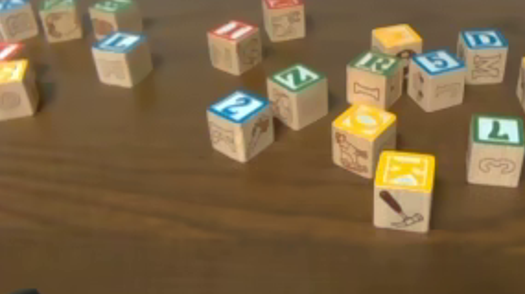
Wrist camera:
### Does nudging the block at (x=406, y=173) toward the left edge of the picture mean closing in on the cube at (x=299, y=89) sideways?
yes

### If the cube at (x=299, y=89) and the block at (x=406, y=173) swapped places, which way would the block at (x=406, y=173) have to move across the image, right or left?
left

